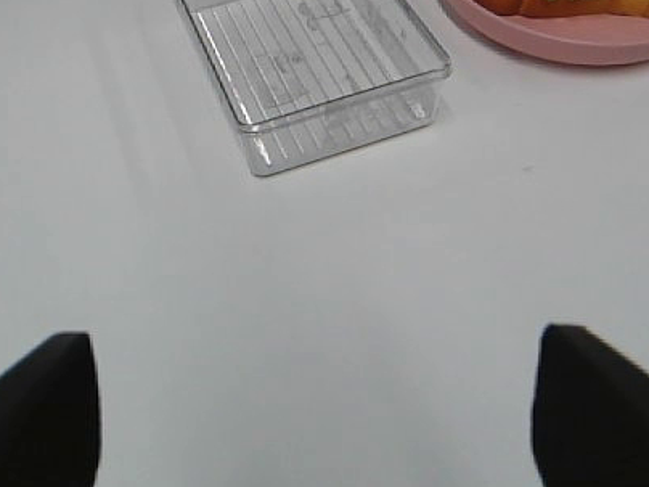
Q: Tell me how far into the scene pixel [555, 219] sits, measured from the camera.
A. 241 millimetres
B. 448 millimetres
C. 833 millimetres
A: B
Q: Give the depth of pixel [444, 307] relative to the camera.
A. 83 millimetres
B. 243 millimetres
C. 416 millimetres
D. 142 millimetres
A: C
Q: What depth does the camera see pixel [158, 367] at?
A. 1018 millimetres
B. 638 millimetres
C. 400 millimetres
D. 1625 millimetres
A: C
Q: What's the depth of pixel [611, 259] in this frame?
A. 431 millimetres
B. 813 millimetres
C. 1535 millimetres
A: A
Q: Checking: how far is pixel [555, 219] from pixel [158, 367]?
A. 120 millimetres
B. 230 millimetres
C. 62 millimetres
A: B
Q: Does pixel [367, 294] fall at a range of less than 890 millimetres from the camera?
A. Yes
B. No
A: A
